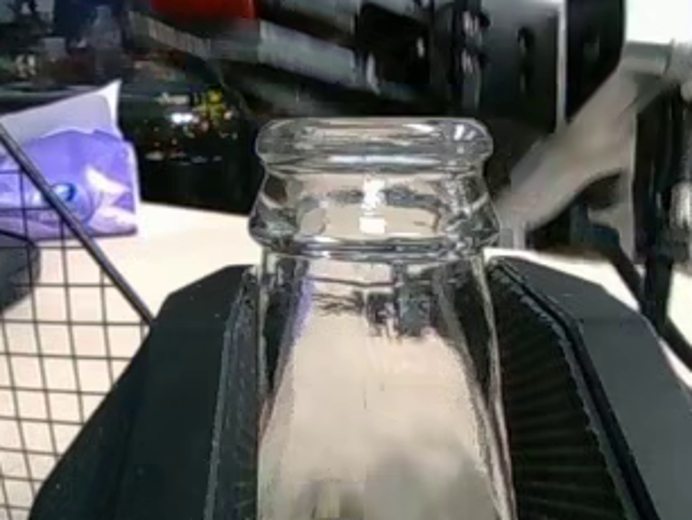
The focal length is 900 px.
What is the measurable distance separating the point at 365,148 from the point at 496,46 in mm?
122

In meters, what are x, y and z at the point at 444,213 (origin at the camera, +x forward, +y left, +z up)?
(0.085, -0.009, 0.004)

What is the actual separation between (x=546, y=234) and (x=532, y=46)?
68mm

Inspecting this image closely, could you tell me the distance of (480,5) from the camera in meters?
0.20

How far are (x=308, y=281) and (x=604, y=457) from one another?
33 millimetres

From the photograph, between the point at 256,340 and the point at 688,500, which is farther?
the point at 256,340

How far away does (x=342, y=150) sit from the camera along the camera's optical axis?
0.283ft

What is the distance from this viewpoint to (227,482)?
6.5 cm

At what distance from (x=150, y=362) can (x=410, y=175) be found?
1.17 inches

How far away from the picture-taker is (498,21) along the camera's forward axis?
198mm

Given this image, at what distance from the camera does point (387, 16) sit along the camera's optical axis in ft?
0.64

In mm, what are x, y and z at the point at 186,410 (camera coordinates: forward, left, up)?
(69, 12, -12)

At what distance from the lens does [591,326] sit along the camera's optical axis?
0.08 meters

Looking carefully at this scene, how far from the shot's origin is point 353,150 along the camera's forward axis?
8.6 cm

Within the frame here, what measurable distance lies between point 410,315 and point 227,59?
10.7cm

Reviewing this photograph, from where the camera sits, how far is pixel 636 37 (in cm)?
16.6

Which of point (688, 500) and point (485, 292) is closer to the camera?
point (688, 500)

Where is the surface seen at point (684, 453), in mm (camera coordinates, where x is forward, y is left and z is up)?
(65, -24, -14)

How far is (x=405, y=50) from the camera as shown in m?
0.20
